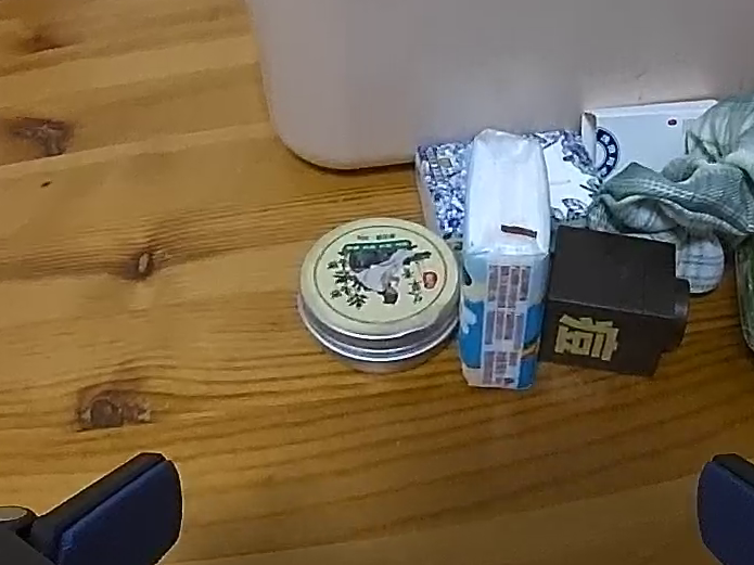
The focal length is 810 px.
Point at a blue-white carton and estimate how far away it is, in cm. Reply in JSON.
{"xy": [502, 265], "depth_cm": 20.6}
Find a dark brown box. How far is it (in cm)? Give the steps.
Pixel: (611, 313)
Edge pixels: (609, 372), (624, 235)
Span in pixels = sqrt((624 - 609)^2 + (372 - 235)^2) = 138 px
Real span: about 4.3 cm
Depth = focal length * real span / span in pixels = 810 * 4.3 / 138 = 25.2 cm
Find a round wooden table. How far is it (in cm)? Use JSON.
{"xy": [9, 210], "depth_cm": 30.5}
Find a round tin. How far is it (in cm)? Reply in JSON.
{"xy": [380, 294], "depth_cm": 24.9}
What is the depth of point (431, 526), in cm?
22.1
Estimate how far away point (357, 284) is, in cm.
25.1
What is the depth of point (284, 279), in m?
0.280
